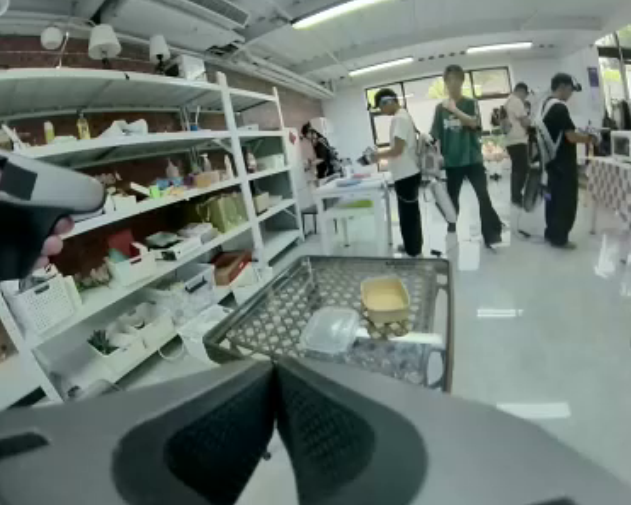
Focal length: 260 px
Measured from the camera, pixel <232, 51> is 2.50 m away.
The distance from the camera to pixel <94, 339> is 1.19 m.
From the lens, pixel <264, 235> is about 3.22 m away.
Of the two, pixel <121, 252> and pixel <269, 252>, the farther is pixel <269, 252>.
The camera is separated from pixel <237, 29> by 2.45 m.
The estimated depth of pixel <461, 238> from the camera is 2.66 m.
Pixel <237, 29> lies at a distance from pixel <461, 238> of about 3.65 m.
